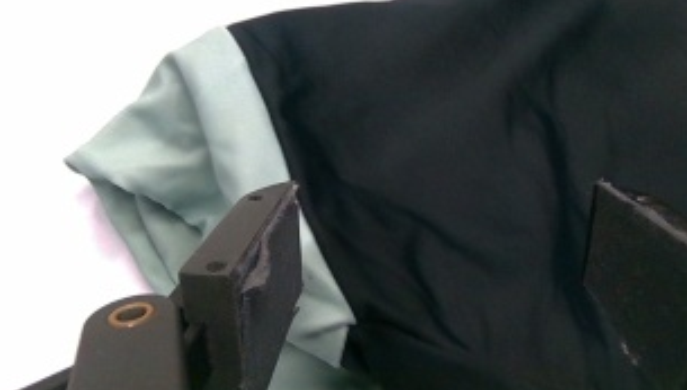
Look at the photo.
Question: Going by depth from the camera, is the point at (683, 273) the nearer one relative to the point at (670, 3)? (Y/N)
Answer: Y.

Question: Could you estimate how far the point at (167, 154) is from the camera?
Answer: 16.0 cm.

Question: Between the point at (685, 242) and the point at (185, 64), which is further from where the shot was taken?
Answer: The point at (185, 64).

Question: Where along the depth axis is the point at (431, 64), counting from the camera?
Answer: 19.9 cm.

